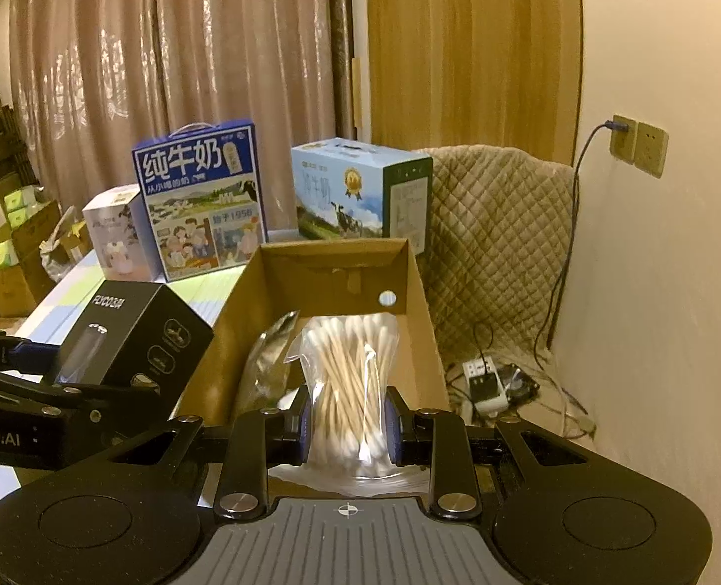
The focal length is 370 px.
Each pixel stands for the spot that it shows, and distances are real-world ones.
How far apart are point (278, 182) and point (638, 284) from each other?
144.9 cm

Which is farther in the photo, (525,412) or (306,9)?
(306,9)

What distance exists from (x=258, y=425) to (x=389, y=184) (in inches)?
21.31

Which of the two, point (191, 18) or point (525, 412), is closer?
point (525, 412)

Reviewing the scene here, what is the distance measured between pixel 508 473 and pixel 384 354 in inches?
3.27

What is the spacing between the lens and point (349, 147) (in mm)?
687

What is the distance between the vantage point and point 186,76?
1318 millimetres

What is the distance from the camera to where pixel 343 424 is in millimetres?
126

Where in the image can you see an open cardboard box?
[413, 281]

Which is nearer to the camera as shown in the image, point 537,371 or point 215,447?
point 215,447

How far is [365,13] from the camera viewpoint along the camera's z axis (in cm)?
61.0

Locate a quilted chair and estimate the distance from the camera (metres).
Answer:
(497, 231), 0.808 metres

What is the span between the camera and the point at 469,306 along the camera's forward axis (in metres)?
0.89

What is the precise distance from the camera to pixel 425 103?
0.71m

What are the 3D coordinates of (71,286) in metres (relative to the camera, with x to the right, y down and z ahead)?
(-0.675, -0.020, 0.680)

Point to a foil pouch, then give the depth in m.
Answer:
(269, 360), 0.388 m

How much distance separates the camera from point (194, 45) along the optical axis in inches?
49.23

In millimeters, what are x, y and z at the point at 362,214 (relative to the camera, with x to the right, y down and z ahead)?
(3, -135, 638)

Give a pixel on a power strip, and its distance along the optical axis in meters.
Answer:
(485, 385), 0.738 meters

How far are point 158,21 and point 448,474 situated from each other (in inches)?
72.69

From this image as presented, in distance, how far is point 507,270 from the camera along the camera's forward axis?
33.47 inches
